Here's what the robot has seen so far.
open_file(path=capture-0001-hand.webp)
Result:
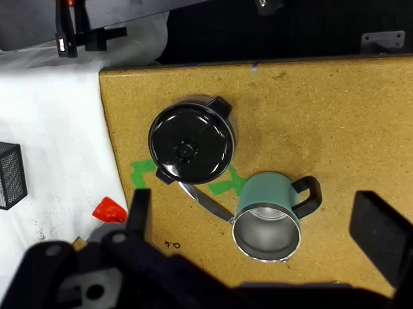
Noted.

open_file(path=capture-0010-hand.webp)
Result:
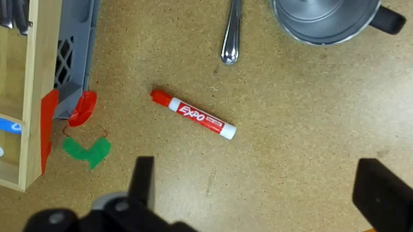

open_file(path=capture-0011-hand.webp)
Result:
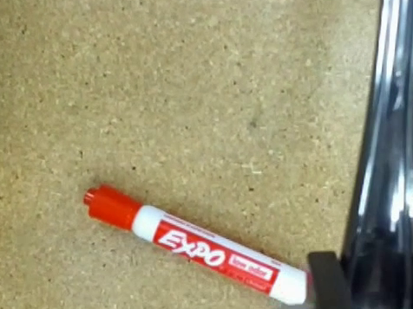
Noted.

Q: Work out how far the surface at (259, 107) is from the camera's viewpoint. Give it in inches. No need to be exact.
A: 13 in
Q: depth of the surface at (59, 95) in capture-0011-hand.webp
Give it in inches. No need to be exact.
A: 13 in
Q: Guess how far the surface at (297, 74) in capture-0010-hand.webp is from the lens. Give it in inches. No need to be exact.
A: 18 in
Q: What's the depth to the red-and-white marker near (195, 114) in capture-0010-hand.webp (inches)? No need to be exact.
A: 19 in
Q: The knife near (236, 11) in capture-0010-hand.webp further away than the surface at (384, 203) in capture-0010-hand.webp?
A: yep
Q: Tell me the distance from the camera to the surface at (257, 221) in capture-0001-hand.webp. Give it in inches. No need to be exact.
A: 22 in
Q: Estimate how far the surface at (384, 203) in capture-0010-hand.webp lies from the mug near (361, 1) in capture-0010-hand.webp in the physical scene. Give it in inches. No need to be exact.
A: 10 in
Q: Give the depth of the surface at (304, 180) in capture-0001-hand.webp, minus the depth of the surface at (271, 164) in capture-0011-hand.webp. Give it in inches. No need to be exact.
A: 9 in
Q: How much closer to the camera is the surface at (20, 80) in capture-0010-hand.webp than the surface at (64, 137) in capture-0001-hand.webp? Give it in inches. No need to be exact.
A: 10 in
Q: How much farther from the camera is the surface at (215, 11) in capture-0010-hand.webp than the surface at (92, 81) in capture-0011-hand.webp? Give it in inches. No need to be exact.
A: 4 in
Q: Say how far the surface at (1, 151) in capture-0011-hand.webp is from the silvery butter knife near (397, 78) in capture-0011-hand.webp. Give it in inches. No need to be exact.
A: 10 in
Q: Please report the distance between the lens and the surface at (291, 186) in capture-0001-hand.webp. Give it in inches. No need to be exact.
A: 22 in
